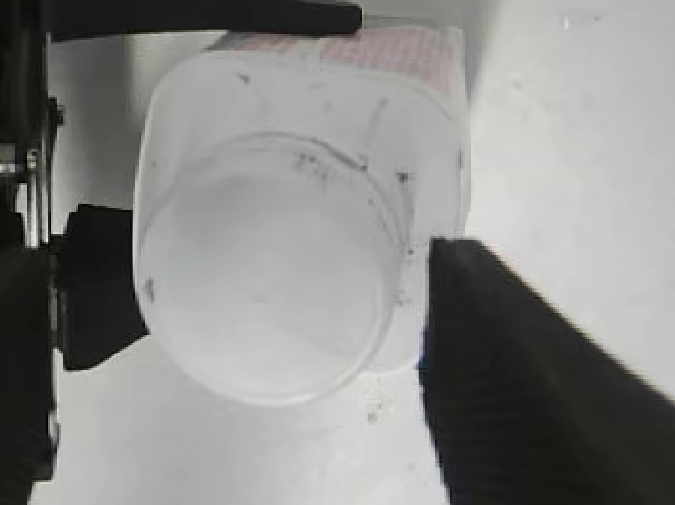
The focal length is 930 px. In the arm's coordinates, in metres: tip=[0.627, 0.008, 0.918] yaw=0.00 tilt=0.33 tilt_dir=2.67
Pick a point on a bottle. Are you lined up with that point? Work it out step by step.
Bottle: at (370, 82)
Where the gripper would land: (276, 250)
Offset right in the picture ~ 0.008 m
Offset up in the picture ~ 0.019 m
Picture right, in the arm's axes = (cos(yaw), sin(yaw)) = (cos(0.00), sin(0.00)) = (1.000, 0.000)
Picture up, in the arm's axes = (-sin(yaw), cos(yaw)) = (0.000, 1.000)
Move = offset right * picture right + offset up * picture up = 0.008 * (1.000, 0.000) + 0.019 * (0.000, 1.000) = (0.008, 0.019) m
Goal = tip + move = (0.627, 0.008) + (0.008, 0.019) = (0.635, 0.027) m
Length of the move = sqrt(0.008**2 + 0.019**2) = 0.021 m
Lined up (within 0.02 m)? 0.021 >= 0.02, so no
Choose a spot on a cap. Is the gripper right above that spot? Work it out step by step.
Cap: at (267, 271)
Where the gripper would land: (276, 250)
Offset right in the picture ~ -0.002 m
Offset up in the picture ~ -0.003 m
Picture right, in the arm's axes = (cos(yaw), sin(yaw)) = (cos(0.00), sin(0.00)) = (1.000, 0.000)
Picture up, in the arm's axes = (-sin(yaw), cos(yaw)) = (0.000, 1.000)
Move = offset right * picture right + offset up * picture up = -0.002 * (1.000, 0.000) + (-0.003) * (0.000, 1.000) = (-0.002, -0.003) m
Goal = tip + move = (0.627, 0.008) + (-0.002, -0.003) = (0.625, 0.005) m
Length of the move = sqrt((-0.002)**2 + (-0.003)**2) = 0.004 m
Lined up (within 0.02 m)? 0.004 < 0.02, so yes
